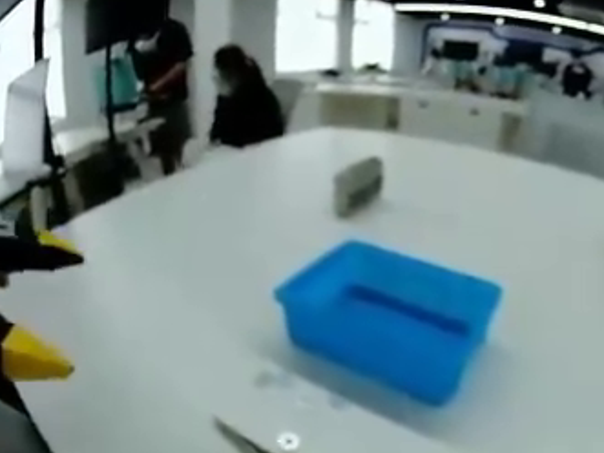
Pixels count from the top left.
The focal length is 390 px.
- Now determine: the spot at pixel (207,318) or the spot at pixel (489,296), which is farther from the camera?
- The spot at pixel (207,318).
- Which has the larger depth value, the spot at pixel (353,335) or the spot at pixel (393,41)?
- The spot at pixel (393,41).
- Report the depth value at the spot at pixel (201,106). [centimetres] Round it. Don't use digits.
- Three hundred seventy-nine centimetres.
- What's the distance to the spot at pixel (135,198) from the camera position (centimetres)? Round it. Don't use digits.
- Eighty-one centimetres.
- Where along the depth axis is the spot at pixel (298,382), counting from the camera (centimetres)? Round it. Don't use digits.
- Thirty centimetres.
